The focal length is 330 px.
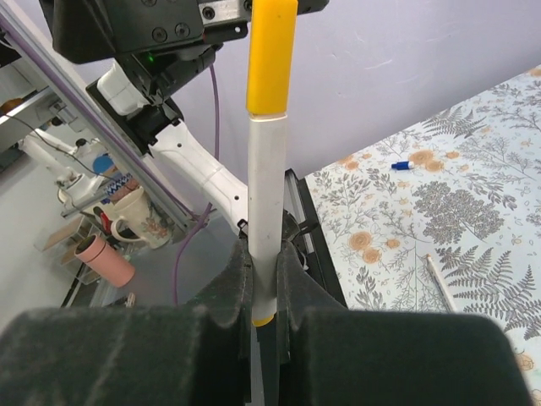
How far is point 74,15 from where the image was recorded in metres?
0.119

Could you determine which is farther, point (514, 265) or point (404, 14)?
point (404, 14)

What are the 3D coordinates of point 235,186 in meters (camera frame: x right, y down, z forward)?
(-0.052, -0.030, 0.494)

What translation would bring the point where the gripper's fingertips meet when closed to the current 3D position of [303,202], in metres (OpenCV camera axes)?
(0.070, -0.028, 0.564)

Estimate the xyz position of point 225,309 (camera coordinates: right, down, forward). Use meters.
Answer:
(-0.011, 0.024, 0.077)

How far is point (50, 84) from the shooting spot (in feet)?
2.053

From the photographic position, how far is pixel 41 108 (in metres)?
0.806

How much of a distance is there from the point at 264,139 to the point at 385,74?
2.286ft

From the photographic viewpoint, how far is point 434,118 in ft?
2.323

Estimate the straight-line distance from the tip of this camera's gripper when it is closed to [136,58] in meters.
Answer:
0.212

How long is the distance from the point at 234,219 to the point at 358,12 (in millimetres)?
467

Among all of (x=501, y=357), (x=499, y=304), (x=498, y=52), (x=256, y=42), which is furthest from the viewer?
(x=498, y=52)

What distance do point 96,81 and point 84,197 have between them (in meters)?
0.925

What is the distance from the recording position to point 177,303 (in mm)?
671

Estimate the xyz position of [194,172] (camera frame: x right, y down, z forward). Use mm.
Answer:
(-113, -50, 496)

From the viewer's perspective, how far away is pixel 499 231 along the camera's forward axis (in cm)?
45.5

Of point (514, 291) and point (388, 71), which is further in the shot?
point (388, 71)

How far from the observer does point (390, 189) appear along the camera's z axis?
2.019 feet

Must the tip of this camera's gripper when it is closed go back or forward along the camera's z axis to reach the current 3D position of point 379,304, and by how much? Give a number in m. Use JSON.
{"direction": "forward", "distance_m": 0.312}

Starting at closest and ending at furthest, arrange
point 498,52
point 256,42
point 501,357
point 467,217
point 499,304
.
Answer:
point 501,357
point 256,42
point 499,304
point 467,217
point 498,52

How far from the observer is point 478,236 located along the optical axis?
1.524ft

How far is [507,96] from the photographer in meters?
0.647

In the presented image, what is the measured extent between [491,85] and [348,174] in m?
0.382

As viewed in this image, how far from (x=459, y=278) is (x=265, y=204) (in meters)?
0.421

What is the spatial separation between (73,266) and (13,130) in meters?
2.146

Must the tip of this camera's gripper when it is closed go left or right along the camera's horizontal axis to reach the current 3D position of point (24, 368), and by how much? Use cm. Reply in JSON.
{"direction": "left", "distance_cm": 2.2}

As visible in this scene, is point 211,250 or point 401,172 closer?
point 401,172
